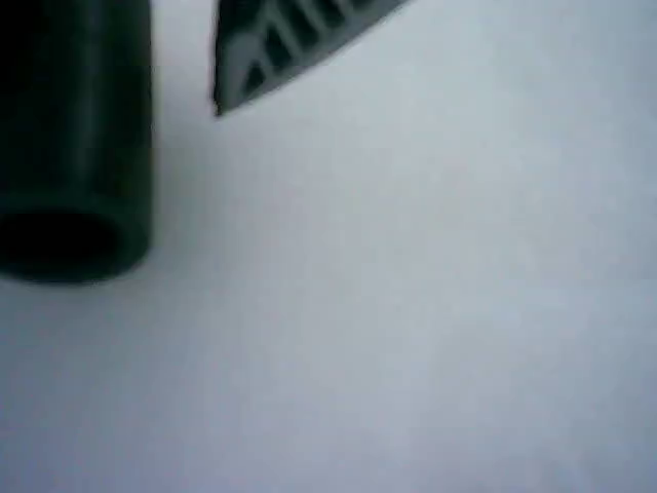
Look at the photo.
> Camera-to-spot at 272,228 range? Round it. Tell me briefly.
15 cm or so.
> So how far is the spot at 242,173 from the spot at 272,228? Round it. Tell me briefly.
Straight line: 2 cm.
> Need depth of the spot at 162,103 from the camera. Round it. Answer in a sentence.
It's roughly 13 cm from the lens.
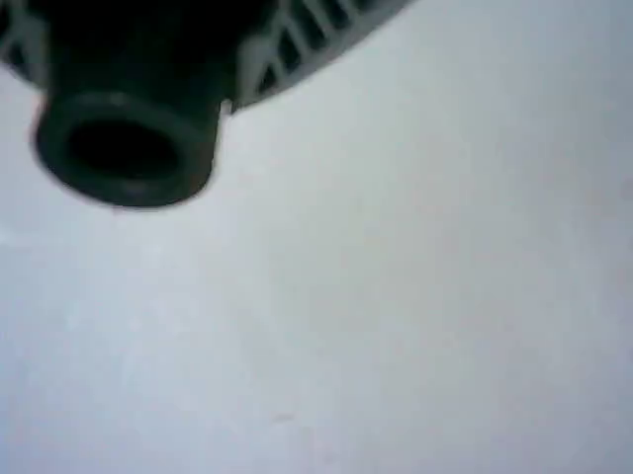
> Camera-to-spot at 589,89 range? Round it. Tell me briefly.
21 cm or so.
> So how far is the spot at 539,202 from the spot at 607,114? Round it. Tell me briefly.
Straight line: 5 cm.
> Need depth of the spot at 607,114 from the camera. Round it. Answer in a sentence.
It's roughly 21 cm from the lens.
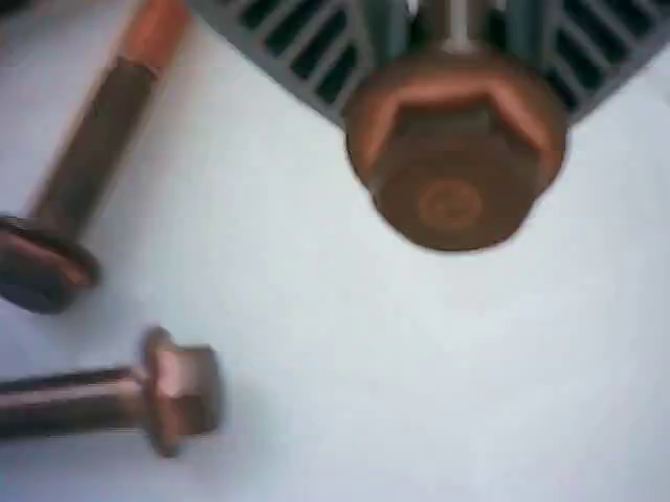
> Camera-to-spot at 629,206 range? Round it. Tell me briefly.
19 cm or so.
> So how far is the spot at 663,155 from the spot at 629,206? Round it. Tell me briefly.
Straight line: 2 cm.
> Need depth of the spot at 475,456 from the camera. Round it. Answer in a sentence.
It's roughly 25 cm from the lens.
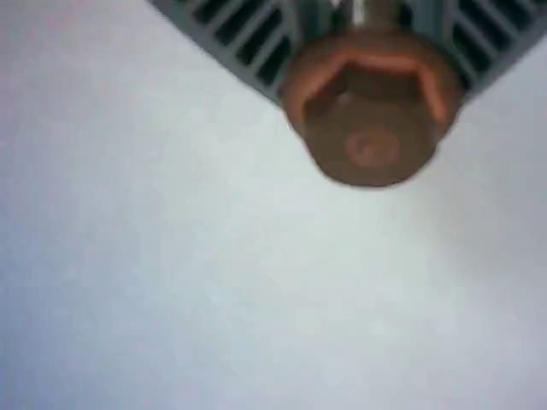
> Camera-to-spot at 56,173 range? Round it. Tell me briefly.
15 cm or so.
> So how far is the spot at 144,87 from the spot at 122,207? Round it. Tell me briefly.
Straight line: 5 cm.
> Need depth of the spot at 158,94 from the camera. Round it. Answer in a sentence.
It's roughly 13 cm from the lens.
